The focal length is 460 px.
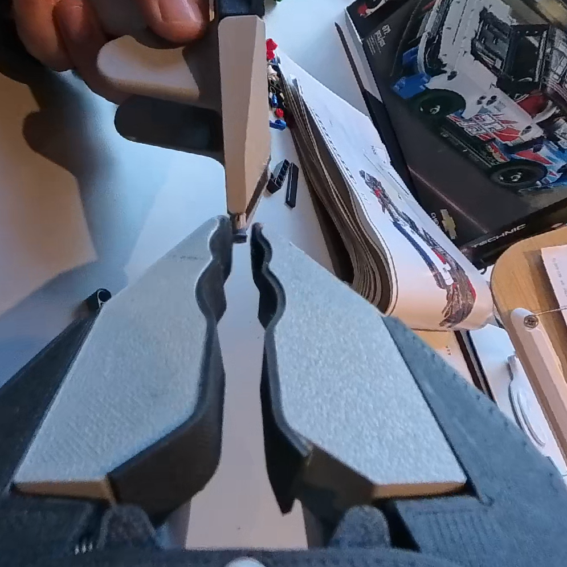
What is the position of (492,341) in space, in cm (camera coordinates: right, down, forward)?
(25.0, 6.9, 58.4)

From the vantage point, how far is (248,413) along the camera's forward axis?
0.230m

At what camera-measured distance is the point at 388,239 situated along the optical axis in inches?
13.52

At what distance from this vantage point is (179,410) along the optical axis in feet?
0.243

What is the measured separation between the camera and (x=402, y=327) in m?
0.096

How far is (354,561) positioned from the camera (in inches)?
2.12

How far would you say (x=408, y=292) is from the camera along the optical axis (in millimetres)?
341

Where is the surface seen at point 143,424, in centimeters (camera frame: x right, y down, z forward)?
(-2.2, 2.2, 7.1)

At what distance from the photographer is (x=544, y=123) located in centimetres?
53.0

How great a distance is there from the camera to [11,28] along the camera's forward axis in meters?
0.185

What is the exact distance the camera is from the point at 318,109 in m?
0.428

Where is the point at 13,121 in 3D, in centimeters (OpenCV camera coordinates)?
(-11.9, -7.1, 18.9)
